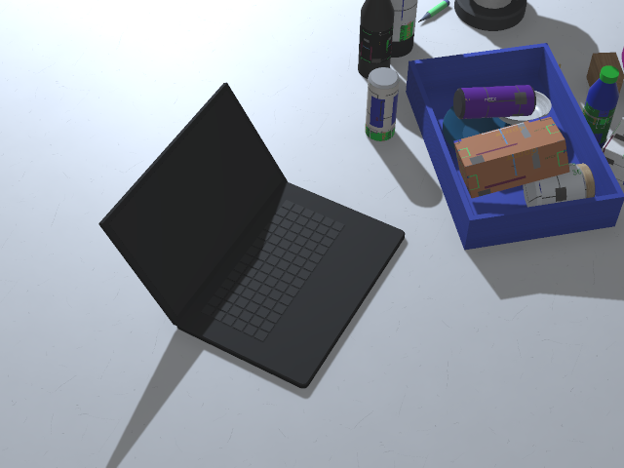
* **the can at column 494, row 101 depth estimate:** 1.87 m
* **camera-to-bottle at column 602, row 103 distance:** 1.84 m
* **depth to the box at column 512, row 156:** 1.74 m
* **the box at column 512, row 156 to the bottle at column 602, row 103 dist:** 0.22 m
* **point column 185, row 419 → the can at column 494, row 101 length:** 0.75 m
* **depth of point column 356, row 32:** 2.13 m
